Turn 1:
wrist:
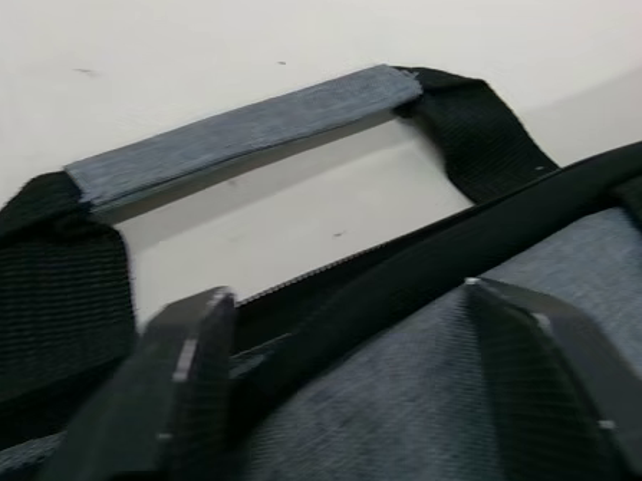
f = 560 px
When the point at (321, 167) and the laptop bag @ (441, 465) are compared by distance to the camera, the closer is the laptop bag @ (441, 465).
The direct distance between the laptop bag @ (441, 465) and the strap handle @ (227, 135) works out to 9.0 cm.
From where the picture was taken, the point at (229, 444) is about 8.3 cm away.
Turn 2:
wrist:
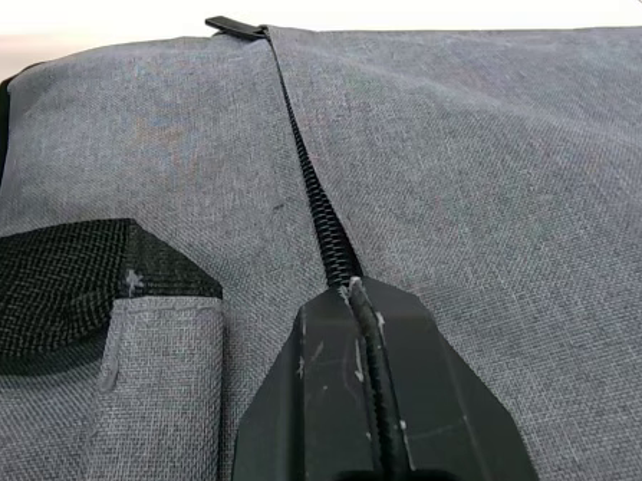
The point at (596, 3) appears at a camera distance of 31.3 cm.
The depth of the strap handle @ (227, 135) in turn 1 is 13.8 cm.
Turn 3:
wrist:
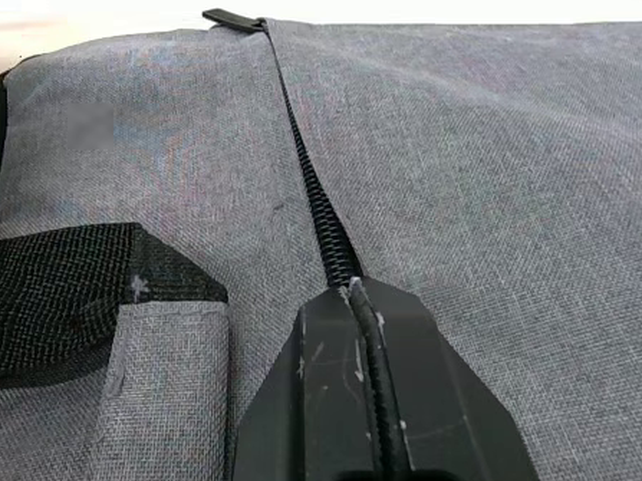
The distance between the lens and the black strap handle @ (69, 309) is 9.6 cm.
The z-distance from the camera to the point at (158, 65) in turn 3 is 15.0 cm.
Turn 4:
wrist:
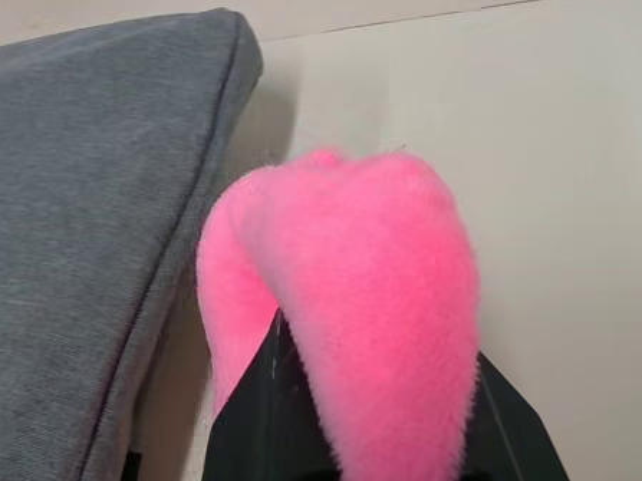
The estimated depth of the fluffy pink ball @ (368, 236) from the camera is 6.5 cm.
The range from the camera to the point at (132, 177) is 16.6 cm.
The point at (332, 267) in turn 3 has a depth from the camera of 10.0 cm.
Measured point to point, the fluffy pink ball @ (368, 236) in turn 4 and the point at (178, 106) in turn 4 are 14.0 cm apart.
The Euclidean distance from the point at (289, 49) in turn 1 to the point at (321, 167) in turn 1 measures 3.9 cm.
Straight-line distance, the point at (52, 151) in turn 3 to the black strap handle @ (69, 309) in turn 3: 5.3 cm.
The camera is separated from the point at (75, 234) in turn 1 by 11.8 cm.
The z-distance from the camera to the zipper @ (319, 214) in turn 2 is 11.5 cm.
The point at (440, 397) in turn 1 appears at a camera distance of 8.9 cm.
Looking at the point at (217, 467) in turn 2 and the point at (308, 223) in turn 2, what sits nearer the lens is the point at (217, 467) in turn 2.
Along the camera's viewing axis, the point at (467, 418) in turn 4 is 6.1 cm out.
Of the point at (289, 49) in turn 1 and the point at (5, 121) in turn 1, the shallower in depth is the point at (5, 121) in turn 1.
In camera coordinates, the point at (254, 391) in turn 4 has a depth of 6.4 cm.
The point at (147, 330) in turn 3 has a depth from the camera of 8.8 cm.
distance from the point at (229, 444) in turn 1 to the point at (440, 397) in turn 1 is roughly 3.4 cm
